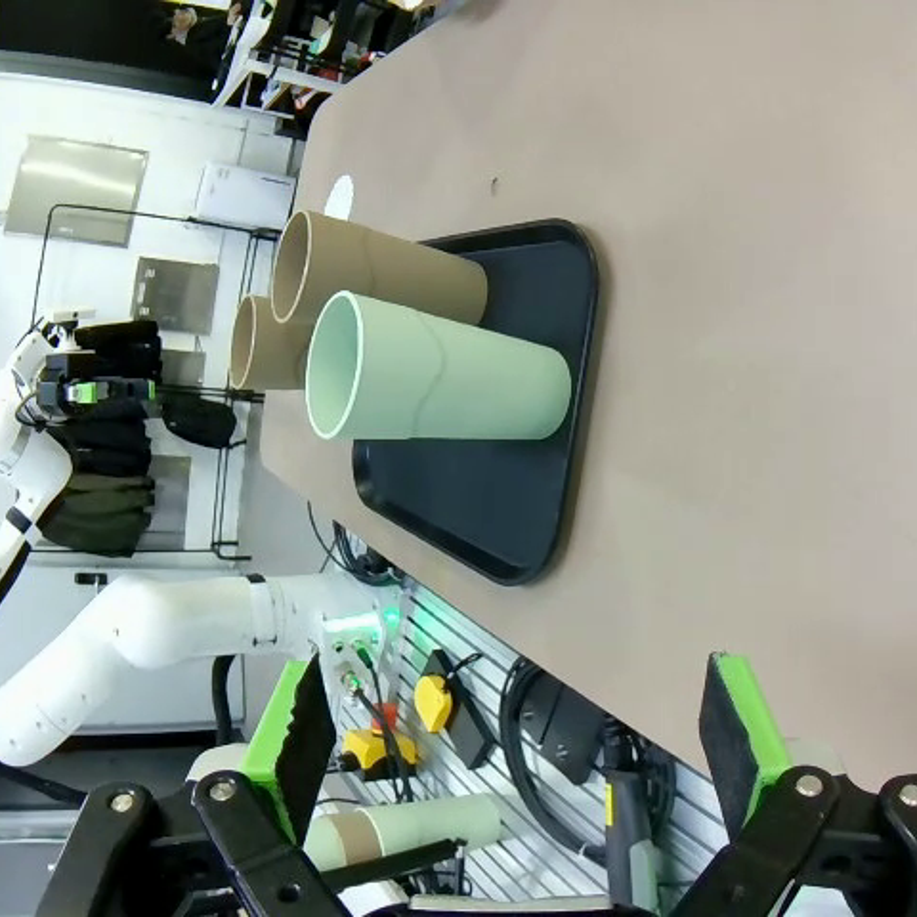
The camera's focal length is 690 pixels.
| estimated 3D distance, the tray located at x=514, y=497 to the mint cup located at x=440, y=392 | 0.14 meters |
| the mint cup grip opening | 0.07 meters |
| the mint cup length estimate | 0.17 meters |
